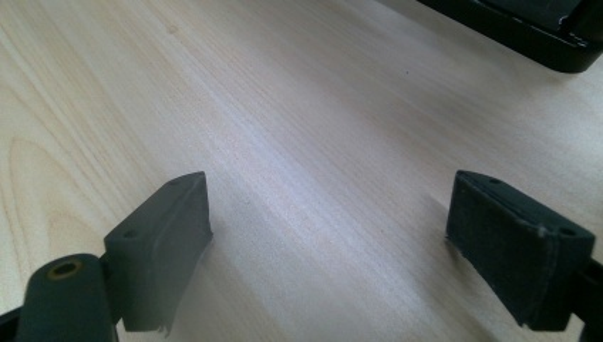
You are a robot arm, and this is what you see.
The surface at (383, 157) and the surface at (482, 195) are 0.046 metres apart.
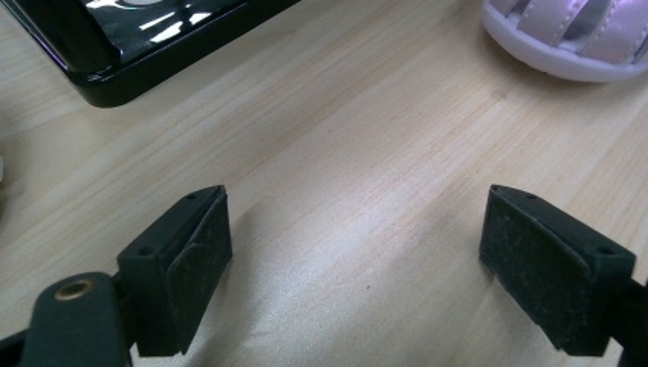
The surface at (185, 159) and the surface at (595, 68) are 0.153 metres apart.
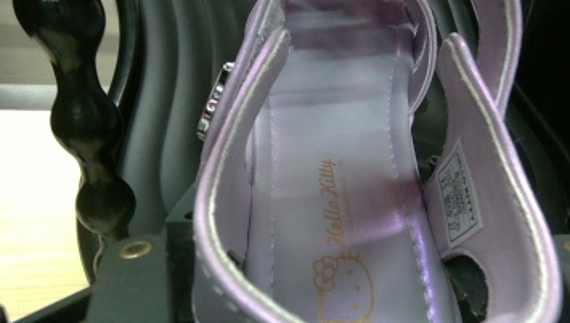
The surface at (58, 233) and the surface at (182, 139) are 0.173 metres apart.
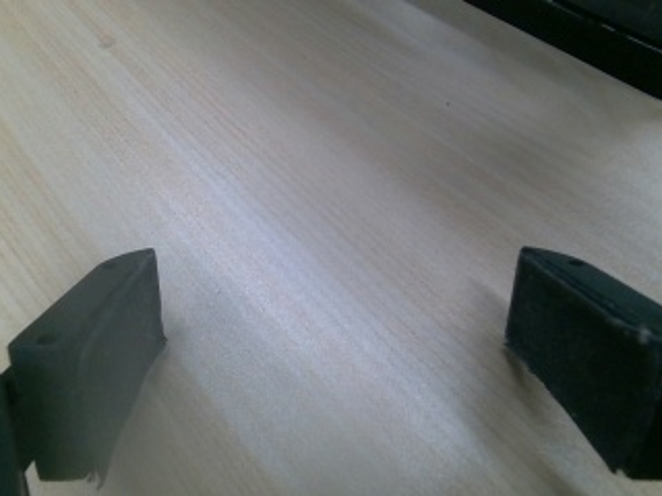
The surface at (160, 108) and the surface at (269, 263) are 0.064 metres apart.
